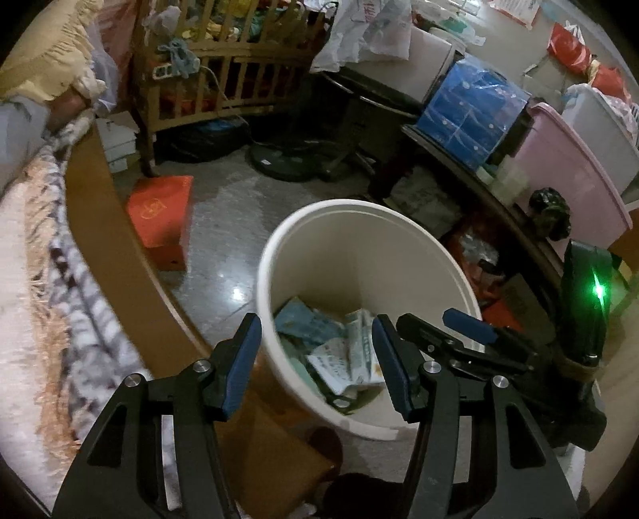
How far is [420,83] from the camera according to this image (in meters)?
0.754

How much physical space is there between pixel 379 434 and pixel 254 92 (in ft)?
3.850

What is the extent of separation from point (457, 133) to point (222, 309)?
91.8cm

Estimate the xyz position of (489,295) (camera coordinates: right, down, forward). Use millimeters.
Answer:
(624, 124, 722)

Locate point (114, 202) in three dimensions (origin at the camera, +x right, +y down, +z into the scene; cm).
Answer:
(-21.2, -6.2, 18.9)

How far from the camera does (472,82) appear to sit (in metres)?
0.518

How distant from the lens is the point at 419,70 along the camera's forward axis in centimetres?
71.5

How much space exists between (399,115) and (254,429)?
3.507ft

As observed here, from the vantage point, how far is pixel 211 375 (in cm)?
7.3

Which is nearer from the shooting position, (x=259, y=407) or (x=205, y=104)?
(x=259, y=407)

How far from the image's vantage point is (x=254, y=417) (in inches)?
5.10

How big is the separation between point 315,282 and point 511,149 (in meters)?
0.867

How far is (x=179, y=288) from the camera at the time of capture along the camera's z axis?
2.047 feet

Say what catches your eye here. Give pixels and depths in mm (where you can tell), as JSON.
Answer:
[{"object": "grey speckled stone floor", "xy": [223, 224], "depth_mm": 802}, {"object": "pink storage bin", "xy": [567, 168]}, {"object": "wooden crib", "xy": [223, 72], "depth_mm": 684}, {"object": "dark shelf", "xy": [471, 168], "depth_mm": 657}, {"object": "blue pack", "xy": [471, 108], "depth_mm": 566}, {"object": "red box", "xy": [163, 216], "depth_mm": 602}]

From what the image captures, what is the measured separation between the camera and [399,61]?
0.724 m

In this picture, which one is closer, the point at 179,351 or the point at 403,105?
the point at 179,351

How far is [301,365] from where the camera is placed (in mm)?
333

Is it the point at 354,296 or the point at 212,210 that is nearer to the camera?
the point at 354,296
